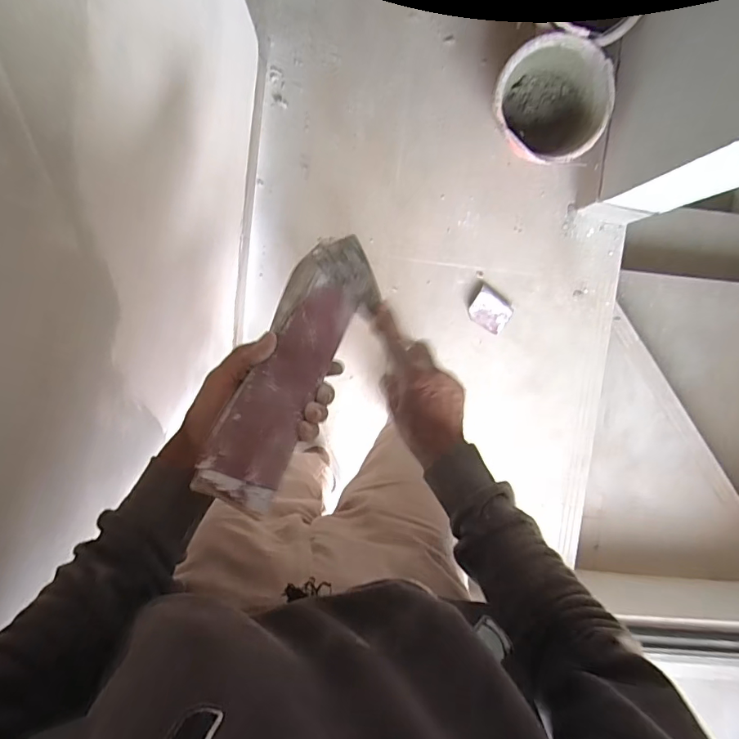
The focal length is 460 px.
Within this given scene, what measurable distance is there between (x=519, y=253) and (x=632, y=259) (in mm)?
791

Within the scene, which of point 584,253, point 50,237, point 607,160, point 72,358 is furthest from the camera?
point 584,253

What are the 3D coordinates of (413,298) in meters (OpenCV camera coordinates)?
(0.110, -0.177, 1.165)

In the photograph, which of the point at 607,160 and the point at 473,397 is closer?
the point at 607,160

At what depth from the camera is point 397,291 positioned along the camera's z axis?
1160 mm

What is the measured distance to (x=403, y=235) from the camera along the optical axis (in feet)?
3.774

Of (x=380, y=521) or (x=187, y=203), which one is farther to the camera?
(x=187, y=203)

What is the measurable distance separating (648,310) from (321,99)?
1205 millimetres

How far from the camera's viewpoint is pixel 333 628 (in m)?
0.273

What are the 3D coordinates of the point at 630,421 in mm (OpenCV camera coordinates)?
(773, 154, 1377)

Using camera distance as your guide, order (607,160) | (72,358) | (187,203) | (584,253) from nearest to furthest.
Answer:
(72,358) → (187,203) → (607,160) → (584,253)

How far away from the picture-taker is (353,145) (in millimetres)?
1120

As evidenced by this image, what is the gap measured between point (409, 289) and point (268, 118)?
522 mm

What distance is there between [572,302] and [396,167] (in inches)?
21.81

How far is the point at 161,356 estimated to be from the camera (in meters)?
0.632

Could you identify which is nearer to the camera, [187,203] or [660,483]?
[187,203]

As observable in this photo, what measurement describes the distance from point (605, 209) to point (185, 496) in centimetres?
115.4

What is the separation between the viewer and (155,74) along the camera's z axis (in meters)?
0.515

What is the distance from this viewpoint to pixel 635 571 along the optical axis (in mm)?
1478

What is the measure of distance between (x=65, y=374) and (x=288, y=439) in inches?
8.69

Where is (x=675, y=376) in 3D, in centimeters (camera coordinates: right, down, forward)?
(109.2, 2.5, 165.8)

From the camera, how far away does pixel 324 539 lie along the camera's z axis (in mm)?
432

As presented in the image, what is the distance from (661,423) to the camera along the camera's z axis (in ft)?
4.519
